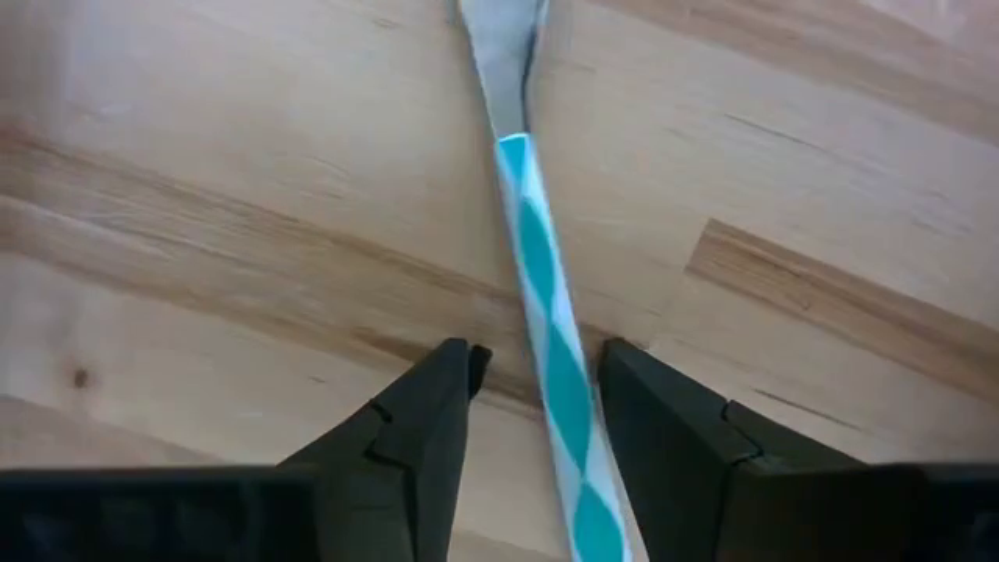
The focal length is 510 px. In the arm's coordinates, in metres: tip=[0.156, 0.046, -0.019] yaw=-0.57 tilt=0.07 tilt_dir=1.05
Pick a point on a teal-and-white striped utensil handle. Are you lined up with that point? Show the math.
Teal-and-white striped utensil handle: at (539, 281)
Where the gripper would land: (545, 368)
Offset right in the image ≈ -0.002 m
Offset up in the image ≈ 0.022 m
Image right, in the arm's axes = (cos(yaw), sin(yaw)) = (cos(-0.57), sin(-0.57)) = (0.842, -0.540)
Image up, in the arm's axes = (-sin(yaw), cos(yaw)) = (0.540, 0.842)
Move = offset right × image right + offset up × image up = -0.002 × (0.842, -0.540) + 0.022 × (0.540, 0.842) = (0.010, 0.020) m
Goal = tip + move = (0.156, 0.046) + (0.010, 0.020) = (0.166, 0.066) m
Length of the move = √(0.010² + 0.020²) = 0.022 m
Lined up (within 0.02 m)? 0.022 ≥ 0.02, so no
